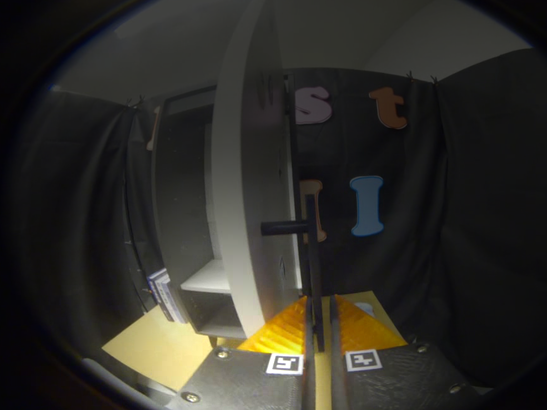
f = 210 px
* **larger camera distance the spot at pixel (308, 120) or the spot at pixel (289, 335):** the spot at pixel (308, 120)
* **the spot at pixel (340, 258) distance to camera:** 65.8 cm
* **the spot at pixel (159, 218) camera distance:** 33.9 cm
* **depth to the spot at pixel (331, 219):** 65.0 cm
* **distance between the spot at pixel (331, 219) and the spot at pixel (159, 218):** 50.8 cm
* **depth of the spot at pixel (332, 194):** 64.1 cm
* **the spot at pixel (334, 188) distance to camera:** 63.9 cm
